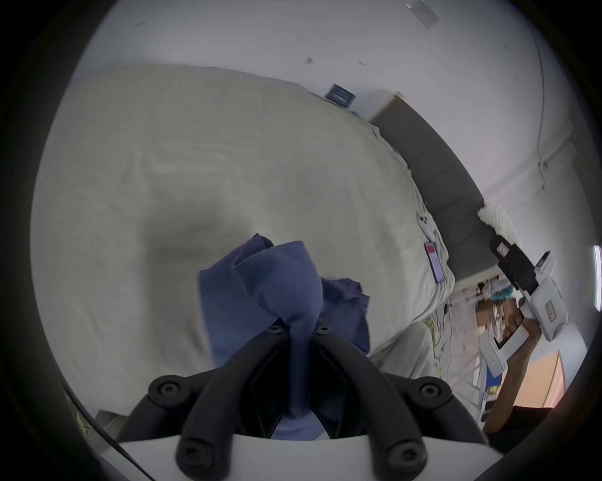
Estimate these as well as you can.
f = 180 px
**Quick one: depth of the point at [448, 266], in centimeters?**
60.9 centimeters

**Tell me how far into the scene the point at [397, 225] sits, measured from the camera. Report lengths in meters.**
0.533 meters

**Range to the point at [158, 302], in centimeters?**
17.4 centimeters

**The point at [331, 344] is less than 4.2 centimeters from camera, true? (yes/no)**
no

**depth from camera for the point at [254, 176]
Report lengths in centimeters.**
33.0 centimeters

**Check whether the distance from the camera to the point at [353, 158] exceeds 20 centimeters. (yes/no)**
yes

